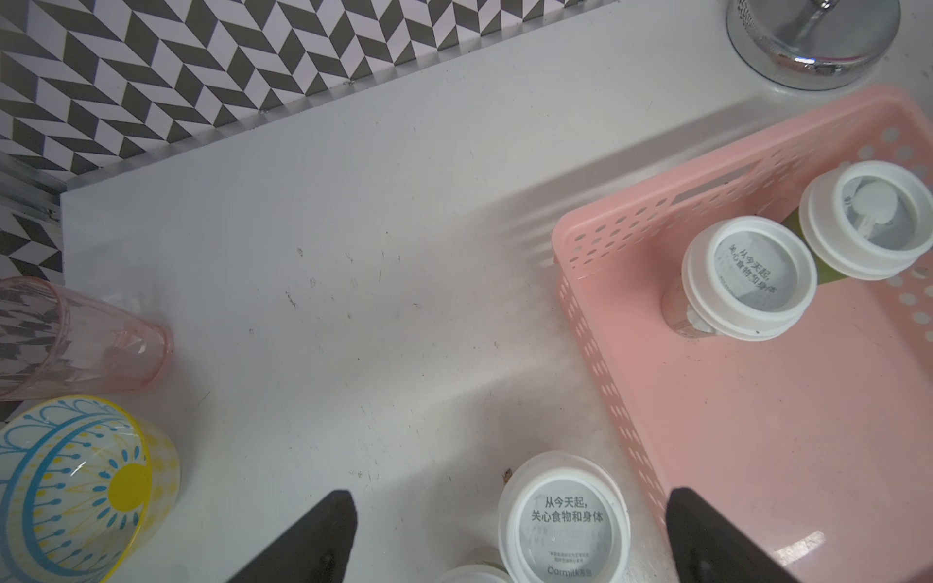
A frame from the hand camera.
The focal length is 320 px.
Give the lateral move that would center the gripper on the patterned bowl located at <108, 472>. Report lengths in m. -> Taken left-right from the claw, the patterned bowl located at <108, 472> is located 0.282 meters to the left.
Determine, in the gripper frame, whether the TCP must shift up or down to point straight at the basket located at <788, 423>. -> To aim directly at the basket located at <788, 423>, the end effector must shift, in its own frame, down.
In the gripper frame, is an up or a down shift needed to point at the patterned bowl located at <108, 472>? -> In the gripper's frame, the vertical direction toward the patterned bowl located at <108, 472> is down.
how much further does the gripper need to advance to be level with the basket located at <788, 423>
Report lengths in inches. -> Ignoring sideways offset, the basket located at <788, 423> is ahead of the fingertips along the gripper's axis by 4.7 inches.
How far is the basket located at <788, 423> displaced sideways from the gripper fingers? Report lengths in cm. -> The TCP must translate sideways to align with the basket located at <788, 423>, by 22.7 centimeters to the right.
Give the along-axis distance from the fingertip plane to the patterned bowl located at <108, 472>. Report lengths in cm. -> Moving straight along its axis, the tool tip reaches the level of the patterned bowl located at <108, 472> after 10.2 centimeters.
